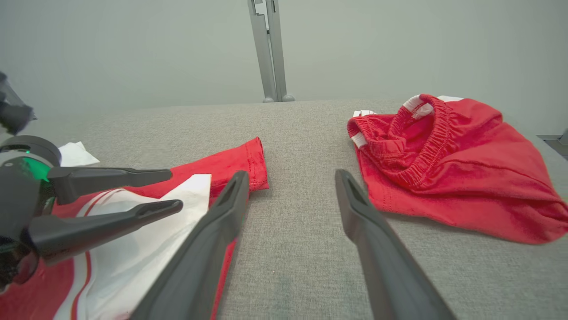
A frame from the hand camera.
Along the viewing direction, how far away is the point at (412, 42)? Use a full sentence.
The distance from the camera to the point at (412, 42) comes out to 21.5 in.
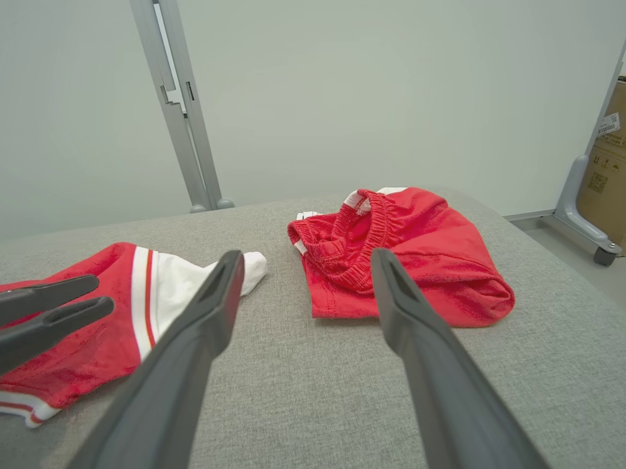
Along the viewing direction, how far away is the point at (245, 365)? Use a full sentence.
The distance from the camera to the point at (245, 365) comes out to 8.8 in.
